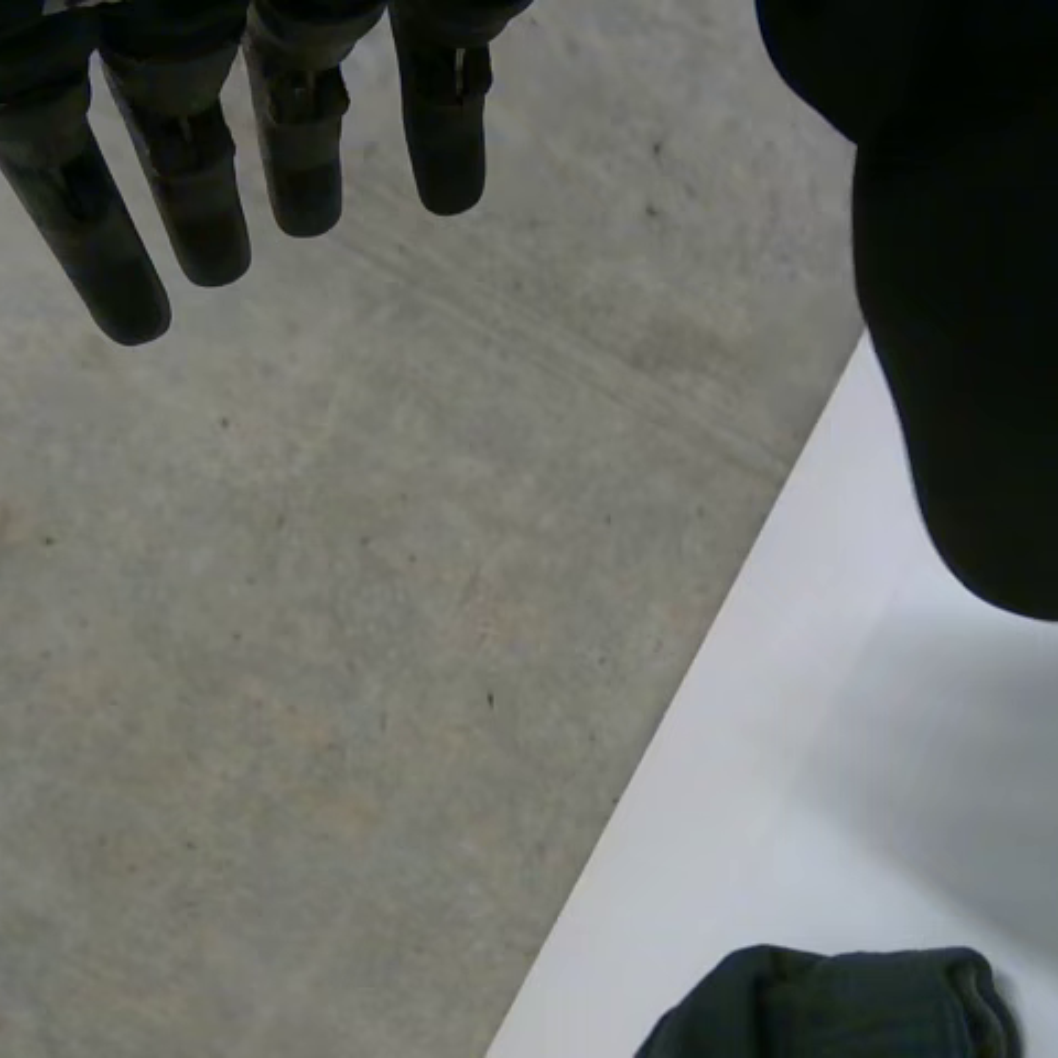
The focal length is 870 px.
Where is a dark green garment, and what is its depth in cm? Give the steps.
Location: (832, 1001)
Endpoints: (679, 1000), (1006, 1000)
Apparent size = 1006 − 679 = 327 px
True size ≈ 8.9 cm
Depth = focal length × true size ÷ apparent size = 870 × 8.9 ÷ 327 = 23.7 cm
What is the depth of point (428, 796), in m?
0.524
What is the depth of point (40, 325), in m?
0.499
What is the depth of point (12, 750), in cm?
50.3
